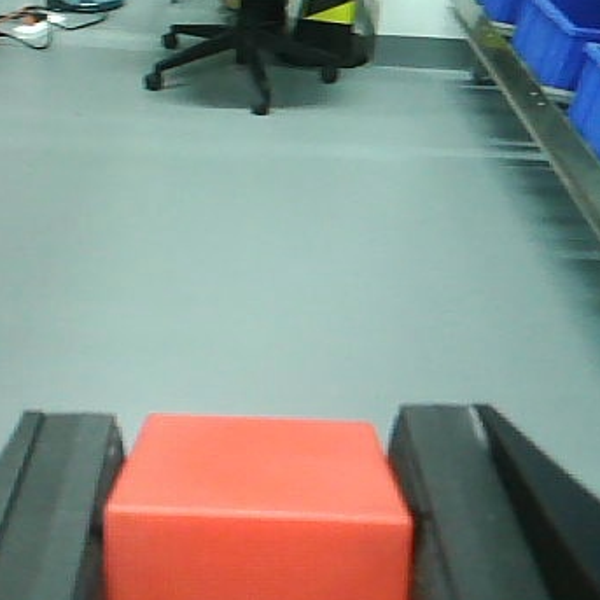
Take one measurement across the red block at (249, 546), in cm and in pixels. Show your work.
True span ≈ 3.3 cm
Edges: (105, 546), (410, 546)
Span in the image = 410 - 105 = 305 px
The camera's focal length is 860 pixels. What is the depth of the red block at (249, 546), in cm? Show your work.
Depth = focal length × true span / span in the image = 860 × 3.3 / 305 = 9.3 cm
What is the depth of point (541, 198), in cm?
227.6
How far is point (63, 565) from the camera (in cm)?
8.6
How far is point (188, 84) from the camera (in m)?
2.834
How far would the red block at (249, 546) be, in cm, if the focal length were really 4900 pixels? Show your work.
Depth = focal length × true span / span in the image = 4900 × 3.3 / 305 = 53.0 cm
